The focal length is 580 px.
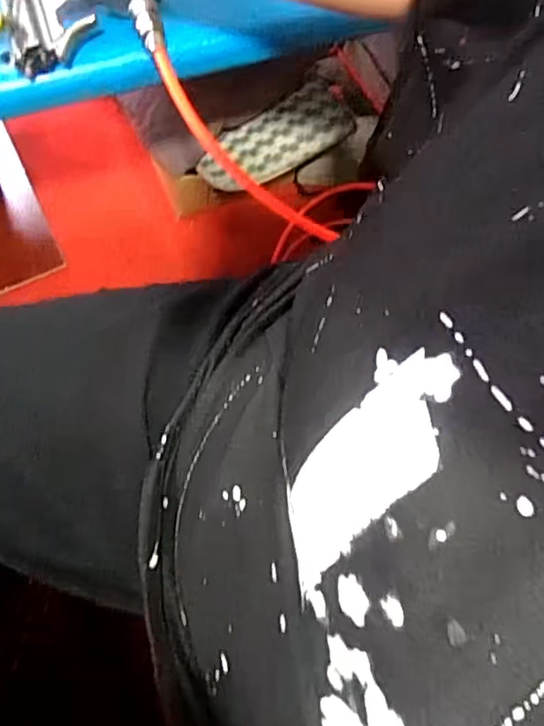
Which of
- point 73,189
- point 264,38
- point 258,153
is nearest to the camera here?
point 264,38

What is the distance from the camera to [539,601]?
16.1 cm

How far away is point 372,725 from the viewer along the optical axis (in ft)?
0.611

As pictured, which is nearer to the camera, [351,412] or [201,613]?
[351,412]

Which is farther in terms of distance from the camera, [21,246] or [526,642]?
[21,246]

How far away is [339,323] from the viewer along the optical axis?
0.209 meters

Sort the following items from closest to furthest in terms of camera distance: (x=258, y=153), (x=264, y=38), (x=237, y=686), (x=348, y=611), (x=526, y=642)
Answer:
(x=526, y=642) < (x=348, y=611) < (x=237, y=686) < (x=264, y=38) < (x=258, y=153)

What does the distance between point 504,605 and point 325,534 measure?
5.7 cm

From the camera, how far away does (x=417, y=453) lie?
6.80 inches

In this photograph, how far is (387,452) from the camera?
0.594 ft

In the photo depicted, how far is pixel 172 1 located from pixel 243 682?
0.496 meters

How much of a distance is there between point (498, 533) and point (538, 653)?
3.0cm

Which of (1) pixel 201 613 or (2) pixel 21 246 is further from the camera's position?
(2) pixel 21 246

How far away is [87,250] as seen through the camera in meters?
0.944

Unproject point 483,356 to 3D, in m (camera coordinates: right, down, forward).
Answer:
(0.054, -0.003, 0.162)

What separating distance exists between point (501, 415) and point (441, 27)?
0.749ft

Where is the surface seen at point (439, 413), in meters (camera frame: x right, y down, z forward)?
(0.044, 0.013, 0.168)

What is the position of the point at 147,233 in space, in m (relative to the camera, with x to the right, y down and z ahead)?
(-0.219, -0.227, 0.982)

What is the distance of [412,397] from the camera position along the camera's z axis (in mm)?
175

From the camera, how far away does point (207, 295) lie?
1.280ft

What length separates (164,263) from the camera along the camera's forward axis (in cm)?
98.6

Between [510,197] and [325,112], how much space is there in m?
0.769

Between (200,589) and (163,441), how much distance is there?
79mm
